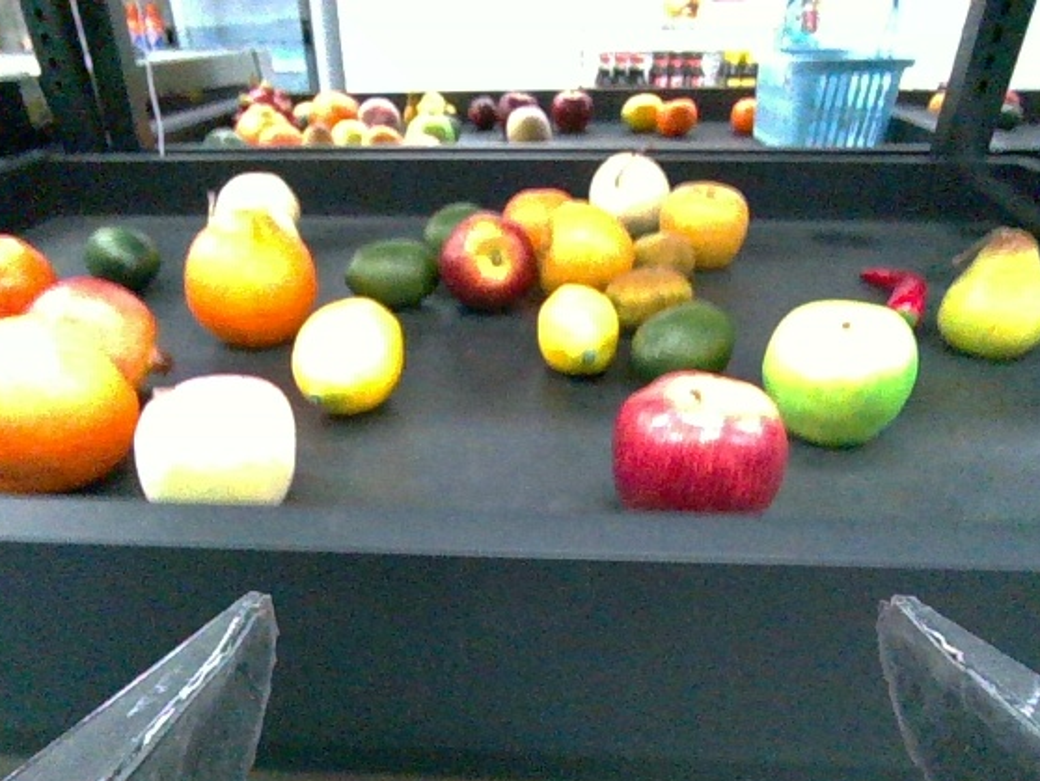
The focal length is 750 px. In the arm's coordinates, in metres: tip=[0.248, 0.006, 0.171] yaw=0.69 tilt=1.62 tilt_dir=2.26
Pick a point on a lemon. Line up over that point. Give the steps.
Lemon: pixel (580, 330)
Where the gripper would land: below the image
Offset right in the image: about 0.035 m
Offset up in the image: about 0.417 m
Image right, in the arm's axes = (cos(yaw), sin(yaw)) = (cos(0.69), sin(0.69)) = (0.771, 0.637)
Image up, in the arm's axes = (-sin(yaw), cos(yaw)) = (-0.637, 0.771)
Move = offset right * image right + offset up * image up = 0.035 * (0.771, 0.637) + 0.417 * (-0.637, 0.771) = (-0.239, 0.344) m
Goal = tip + move = (0.248, 0.006) + (-0.239, 0.344) = (0.009, 0.350) m
Length of the move = sqrt((-0.239)^2 + 0.344^2) = 0.419 m
Already lined up (within 0.02 m)? 0.419 >= 0.02, so no
